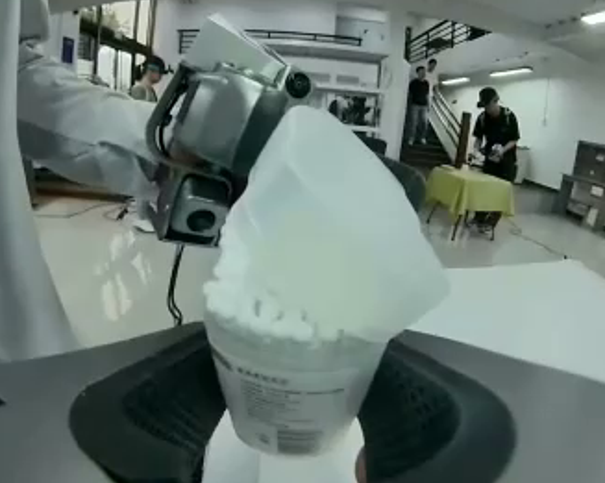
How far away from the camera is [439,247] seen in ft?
9.932

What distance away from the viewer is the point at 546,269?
564 millimetres

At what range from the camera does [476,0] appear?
2.721m

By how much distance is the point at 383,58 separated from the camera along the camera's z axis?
2.887 meters

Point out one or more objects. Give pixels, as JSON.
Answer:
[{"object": "clear cotton swab container", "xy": [291, 389]}]
